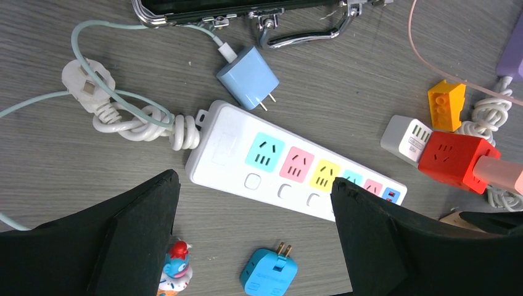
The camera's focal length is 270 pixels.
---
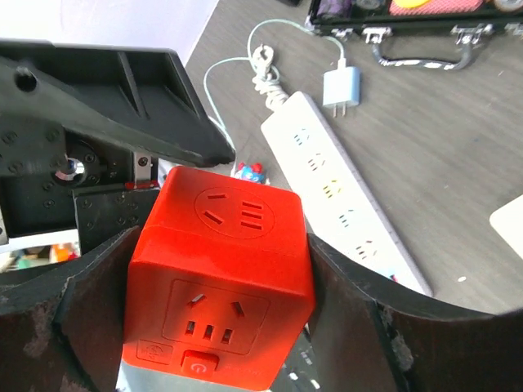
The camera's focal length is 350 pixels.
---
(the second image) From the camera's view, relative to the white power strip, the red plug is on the left.
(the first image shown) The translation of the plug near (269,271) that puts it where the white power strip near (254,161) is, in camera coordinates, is 2 cm left, 14 cm up and 6 cm back.
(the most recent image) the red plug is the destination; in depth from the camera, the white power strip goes closer
